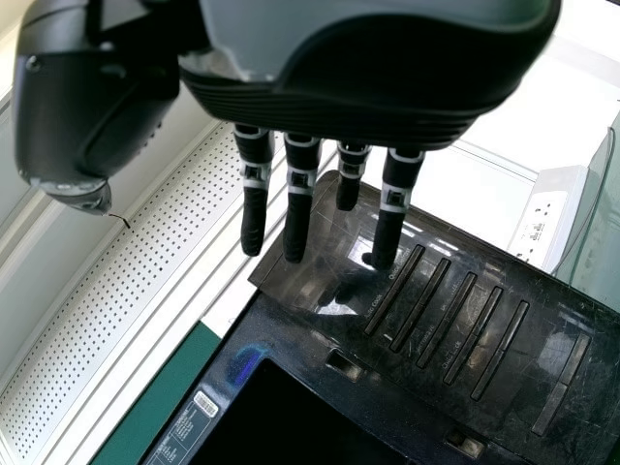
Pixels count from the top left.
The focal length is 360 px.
The depth offset of the surface at <111, 294> relative to the surface at <485, 287> is 0.551 m.
The surface at <460, 180> sits 0.690 m from the camera.
The depth of the surface at <98, 228> minus the depth of the surface at <46, 245> comes out to 0.121 m.
The distance from the surface at <46, 245> to the surface at <111, 294> is 0.193 m.
The depth of the surface at <188, 367> is 0.630 m.
Seen from the camera, the surface at <329, 205> lies at a depth of 0.242 m.
A string stretched from the surface at <98, 228> to the surface at <329, 205> would measure 0.767 m.
The straight-line distance between the surface at <460, 180> and the surface at <485, 287> is 0.548 m.
